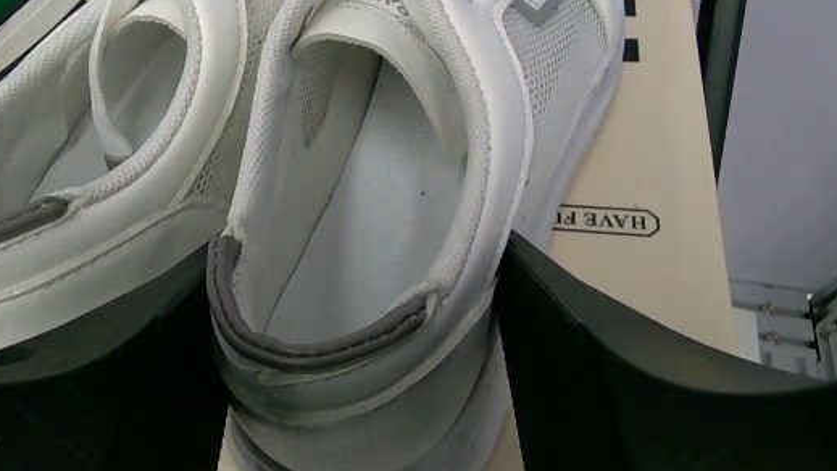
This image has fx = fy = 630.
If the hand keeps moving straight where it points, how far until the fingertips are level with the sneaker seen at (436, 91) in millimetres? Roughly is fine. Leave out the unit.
20
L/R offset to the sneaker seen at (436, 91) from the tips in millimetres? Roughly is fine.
right by 15
